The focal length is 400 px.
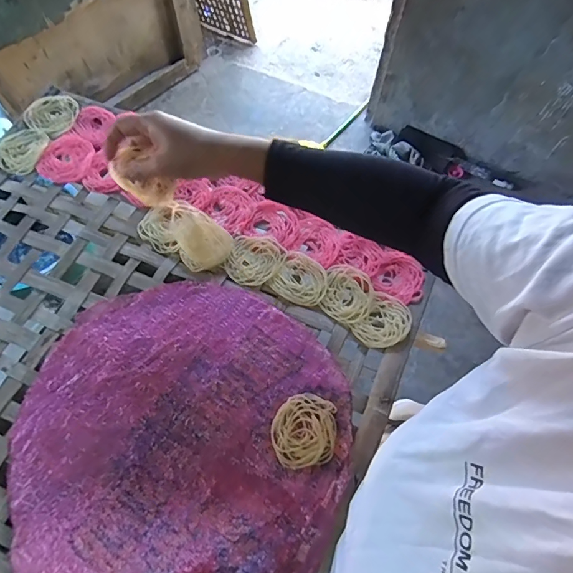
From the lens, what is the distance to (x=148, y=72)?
1.687 metres

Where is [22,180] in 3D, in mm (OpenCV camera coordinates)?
(-362, -145, 547)

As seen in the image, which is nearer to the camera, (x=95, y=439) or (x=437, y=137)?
(x=95, y=439)

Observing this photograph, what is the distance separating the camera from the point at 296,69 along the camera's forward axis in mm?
1882

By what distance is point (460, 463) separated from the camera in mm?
251

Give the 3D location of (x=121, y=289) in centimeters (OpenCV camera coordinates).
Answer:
(-20.3, 0.4, 49.1)

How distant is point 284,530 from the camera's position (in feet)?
1.216

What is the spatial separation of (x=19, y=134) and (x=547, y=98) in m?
1.541

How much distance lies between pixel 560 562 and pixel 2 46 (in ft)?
5.550

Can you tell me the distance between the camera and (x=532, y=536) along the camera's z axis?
195 mm

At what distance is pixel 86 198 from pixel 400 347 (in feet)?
1.493

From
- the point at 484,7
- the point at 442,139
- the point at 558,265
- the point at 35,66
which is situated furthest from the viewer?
the point at 442,139

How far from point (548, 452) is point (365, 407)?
23.5cm

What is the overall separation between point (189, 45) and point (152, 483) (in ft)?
6.029

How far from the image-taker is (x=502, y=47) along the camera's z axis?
1293 millimetres

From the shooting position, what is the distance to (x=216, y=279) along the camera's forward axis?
499 millimetres

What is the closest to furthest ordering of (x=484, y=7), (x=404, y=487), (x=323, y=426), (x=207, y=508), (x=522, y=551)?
(x=522, y=551), (x=404, y=487), (x=207, y=508), (x=323, y=426), (x=484, y=7)

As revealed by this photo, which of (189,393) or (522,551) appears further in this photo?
(189,393)

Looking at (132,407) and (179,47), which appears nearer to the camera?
(132,407)

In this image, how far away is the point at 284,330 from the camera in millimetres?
470

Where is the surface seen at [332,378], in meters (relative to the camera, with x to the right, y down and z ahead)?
(0.051, 0.103, 0.447)

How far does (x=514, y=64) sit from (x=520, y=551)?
1.554 metres

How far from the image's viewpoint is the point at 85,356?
0.453 meters
